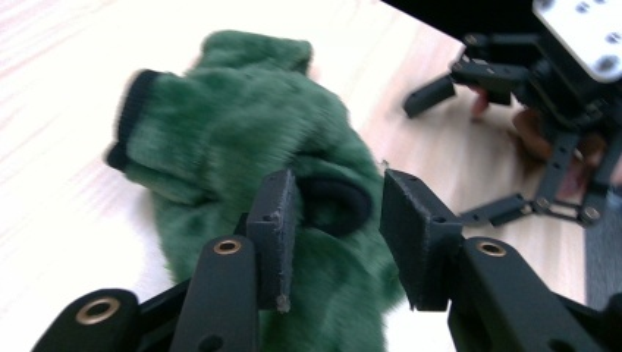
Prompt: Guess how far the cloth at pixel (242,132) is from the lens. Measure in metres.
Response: approximately 0.141 metres

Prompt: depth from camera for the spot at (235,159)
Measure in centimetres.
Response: approximately 14.1 centimetres

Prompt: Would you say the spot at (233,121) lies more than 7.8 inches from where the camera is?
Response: no

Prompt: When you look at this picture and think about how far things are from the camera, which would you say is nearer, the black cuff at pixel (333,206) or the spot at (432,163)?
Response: the black cuff at pixel (333,206)

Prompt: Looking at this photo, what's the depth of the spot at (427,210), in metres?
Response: approximately 0.076 metres

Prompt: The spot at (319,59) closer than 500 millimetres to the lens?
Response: yes

